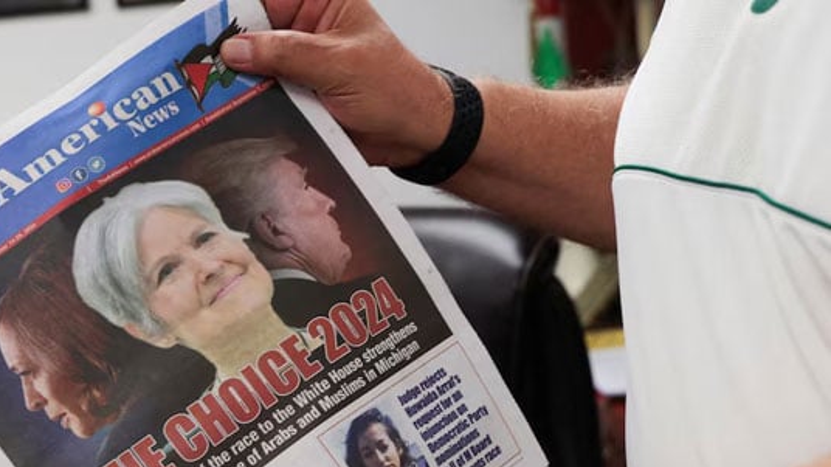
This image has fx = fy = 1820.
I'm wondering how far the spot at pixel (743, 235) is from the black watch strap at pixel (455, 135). 31 centimetres
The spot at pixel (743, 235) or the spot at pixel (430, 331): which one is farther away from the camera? The spot at pixel (430, 331)
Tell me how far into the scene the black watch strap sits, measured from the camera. 110 centimetres
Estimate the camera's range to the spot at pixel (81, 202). 93 centimetres
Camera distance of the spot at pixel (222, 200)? 96 centimetres
